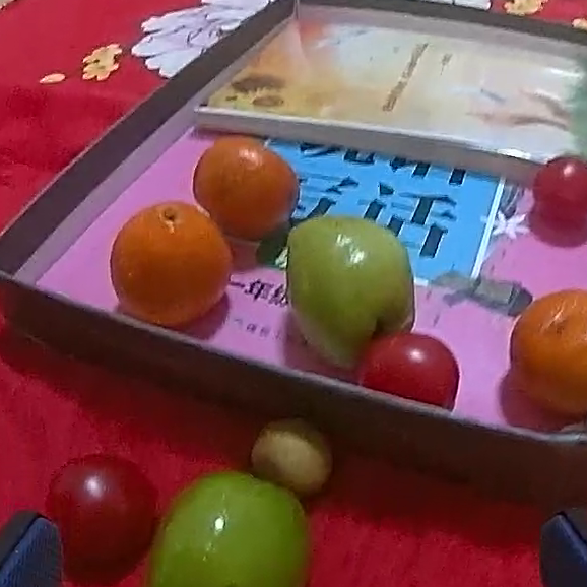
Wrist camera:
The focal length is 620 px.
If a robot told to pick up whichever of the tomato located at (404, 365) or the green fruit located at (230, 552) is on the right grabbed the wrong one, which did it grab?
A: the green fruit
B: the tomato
A
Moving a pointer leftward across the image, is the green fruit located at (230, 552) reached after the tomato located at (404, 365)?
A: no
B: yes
B
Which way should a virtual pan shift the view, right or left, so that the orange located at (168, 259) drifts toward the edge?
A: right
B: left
A
